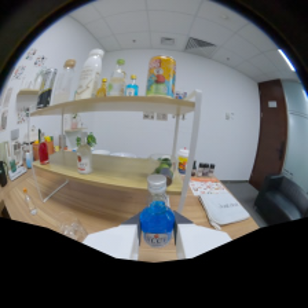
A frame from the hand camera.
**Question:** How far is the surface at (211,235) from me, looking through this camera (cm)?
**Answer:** 6cm

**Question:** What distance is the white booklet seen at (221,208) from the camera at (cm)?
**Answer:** 37cm

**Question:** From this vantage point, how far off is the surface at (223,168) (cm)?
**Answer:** 216cm

